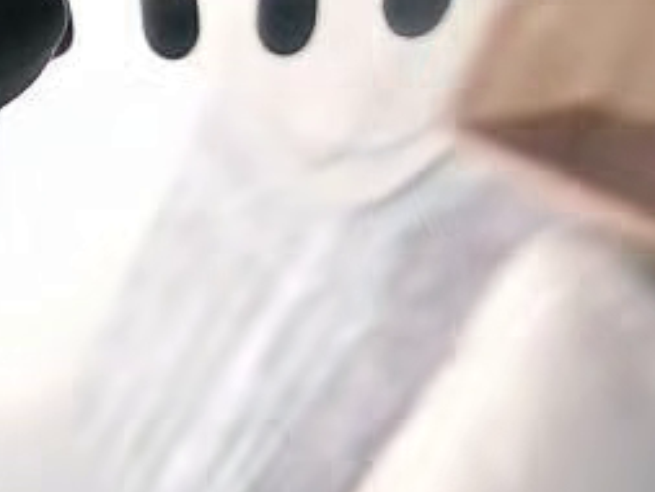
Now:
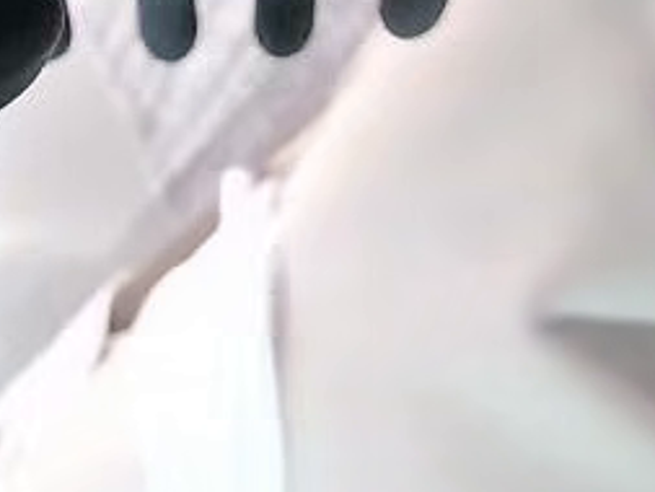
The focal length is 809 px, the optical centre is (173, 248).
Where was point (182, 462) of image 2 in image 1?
out of view
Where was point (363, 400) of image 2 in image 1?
out of view
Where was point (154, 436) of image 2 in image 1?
out of view
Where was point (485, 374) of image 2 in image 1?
out of view
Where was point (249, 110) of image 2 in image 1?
out of view
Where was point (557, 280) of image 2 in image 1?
out of view
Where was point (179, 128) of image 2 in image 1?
out of view
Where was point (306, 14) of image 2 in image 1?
on the gripper
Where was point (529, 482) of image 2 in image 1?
out of view
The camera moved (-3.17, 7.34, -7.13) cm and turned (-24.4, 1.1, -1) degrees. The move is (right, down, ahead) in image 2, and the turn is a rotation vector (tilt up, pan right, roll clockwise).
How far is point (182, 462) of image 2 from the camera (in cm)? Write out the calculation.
Match in image 1: out of view, so can't triangulate
Depth ≈ 44.0 cm
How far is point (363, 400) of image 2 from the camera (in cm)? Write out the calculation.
Match in image 1: out of view, so can't triangulate
Depth ≈ 37.1 cm
